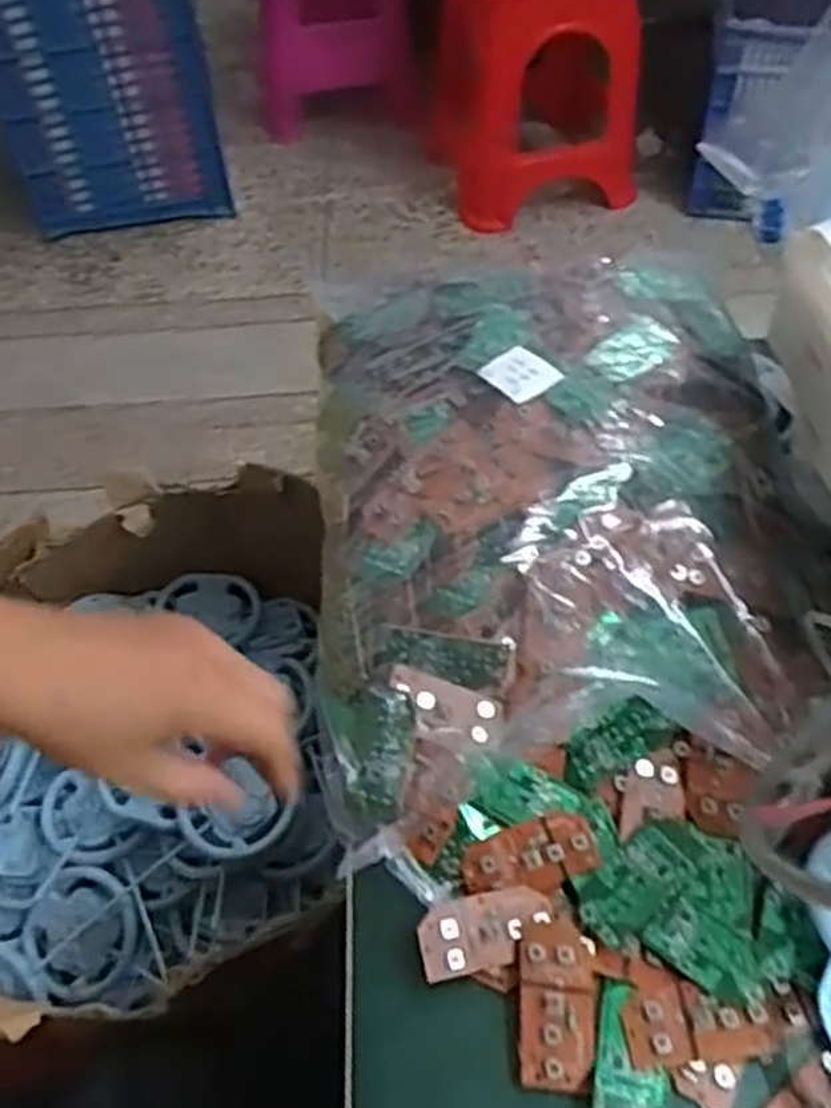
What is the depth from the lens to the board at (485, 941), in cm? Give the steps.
Edges: (417, 938), (553, 913)
True span parallel to the image plane ≈ 6.0 cm
Span in pixels = sqrt((553 - 417)^2 + (938 - 913)^2) = 138 px
Focal length ≈ 940 px
Depth = focal length * true span / span in pixels = 940 * 6.0 / 138 = 40.9 cm
